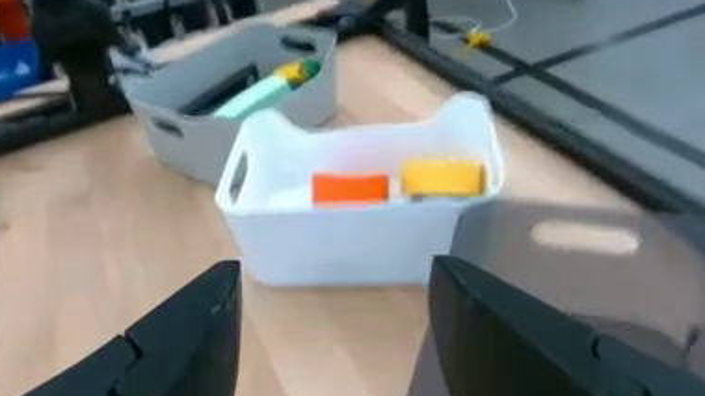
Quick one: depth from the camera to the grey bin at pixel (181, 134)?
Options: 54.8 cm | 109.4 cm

54.8 cm

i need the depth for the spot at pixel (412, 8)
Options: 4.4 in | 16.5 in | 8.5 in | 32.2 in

32.2 in

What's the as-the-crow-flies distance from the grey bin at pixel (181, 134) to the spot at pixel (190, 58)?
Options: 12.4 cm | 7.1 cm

12.4 cm

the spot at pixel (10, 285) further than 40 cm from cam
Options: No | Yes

Yes

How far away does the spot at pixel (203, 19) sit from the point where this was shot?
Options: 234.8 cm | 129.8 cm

234.8 cm

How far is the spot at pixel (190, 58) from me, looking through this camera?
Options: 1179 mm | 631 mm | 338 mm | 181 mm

631 mm

